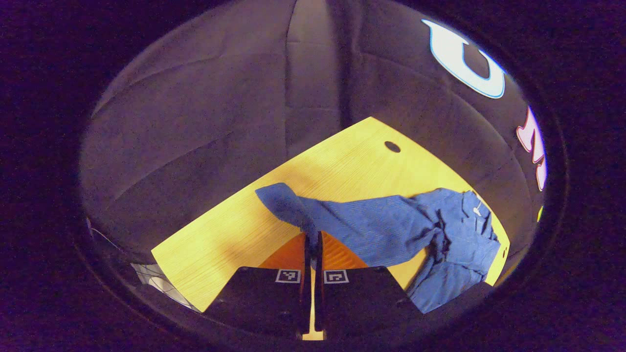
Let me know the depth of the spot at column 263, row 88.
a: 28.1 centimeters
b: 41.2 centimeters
b
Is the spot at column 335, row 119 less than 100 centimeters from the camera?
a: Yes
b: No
a
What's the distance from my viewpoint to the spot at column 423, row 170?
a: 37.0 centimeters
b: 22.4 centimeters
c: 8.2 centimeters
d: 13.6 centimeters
a
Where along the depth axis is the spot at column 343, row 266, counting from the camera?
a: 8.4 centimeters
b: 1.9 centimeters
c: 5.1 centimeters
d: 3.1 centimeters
a
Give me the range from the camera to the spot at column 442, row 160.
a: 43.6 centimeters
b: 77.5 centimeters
a
